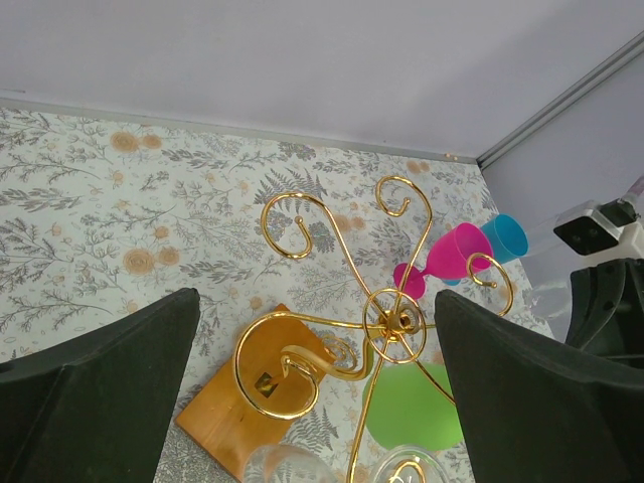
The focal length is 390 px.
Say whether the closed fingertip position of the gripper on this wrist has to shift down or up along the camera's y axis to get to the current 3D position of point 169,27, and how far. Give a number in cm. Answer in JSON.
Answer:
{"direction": "up", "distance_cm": 31.4}

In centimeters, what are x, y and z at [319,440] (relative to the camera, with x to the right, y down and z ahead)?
(-0.8, 27.4, 55.0)

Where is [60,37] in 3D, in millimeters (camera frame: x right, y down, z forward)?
(-342, -270, 501)

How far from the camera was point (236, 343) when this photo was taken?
1.796ft

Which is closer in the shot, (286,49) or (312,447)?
(312,447)

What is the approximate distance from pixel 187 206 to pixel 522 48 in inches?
26.81

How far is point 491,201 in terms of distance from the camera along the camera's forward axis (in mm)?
1023

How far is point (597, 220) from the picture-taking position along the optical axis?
340mm

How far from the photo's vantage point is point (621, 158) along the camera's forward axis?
83.5cm

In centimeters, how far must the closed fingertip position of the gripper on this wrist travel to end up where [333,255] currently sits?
55.5

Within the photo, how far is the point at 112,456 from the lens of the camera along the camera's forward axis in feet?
0.29

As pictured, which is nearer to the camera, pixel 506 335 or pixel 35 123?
pixel 506 335

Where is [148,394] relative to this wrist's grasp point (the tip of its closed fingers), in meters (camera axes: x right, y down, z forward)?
(-0.045, 0.023, -0.041)

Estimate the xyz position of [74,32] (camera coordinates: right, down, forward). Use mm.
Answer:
(-323, -276, 500)

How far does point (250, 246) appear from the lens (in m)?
0.63

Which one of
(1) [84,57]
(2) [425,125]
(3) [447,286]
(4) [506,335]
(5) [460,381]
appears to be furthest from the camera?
(2) [425,125]

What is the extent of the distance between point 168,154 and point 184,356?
57.2 cm

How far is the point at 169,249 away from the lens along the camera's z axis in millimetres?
568

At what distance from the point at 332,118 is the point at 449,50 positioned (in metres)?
0.24

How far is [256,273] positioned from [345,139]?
0.39m

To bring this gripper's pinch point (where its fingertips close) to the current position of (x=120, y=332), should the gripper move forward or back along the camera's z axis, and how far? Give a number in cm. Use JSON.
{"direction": "back", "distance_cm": 5.1}

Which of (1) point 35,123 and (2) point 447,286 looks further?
(2) point 447,286

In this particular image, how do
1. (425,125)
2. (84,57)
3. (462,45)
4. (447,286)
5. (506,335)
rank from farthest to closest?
(425,125) > (447,286) > (462,45) > (84,57) > (506,335)

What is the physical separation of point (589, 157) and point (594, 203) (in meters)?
0.68

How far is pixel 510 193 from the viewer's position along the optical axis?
3.467ft

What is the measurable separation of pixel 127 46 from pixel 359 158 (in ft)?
1.57

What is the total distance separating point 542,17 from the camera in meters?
0.68
